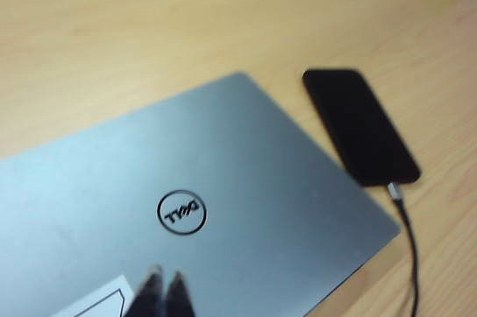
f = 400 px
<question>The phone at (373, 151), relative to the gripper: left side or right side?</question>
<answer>Right.</answer>
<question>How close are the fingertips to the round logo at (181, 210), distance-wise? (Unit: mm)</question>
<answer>229 mm.</answer>
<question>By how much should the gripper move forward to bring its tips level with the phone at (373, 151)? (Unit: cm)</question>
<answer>29.3 cm.</answer>
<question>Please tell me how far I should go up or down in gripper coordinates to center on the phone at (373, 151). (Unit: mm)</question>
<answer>Down by 145 mm.</answer>
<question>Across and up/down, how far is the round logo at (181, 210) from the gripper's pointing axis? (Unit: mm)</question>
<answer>Left by 10 mm / down by 135 mm.</answer>
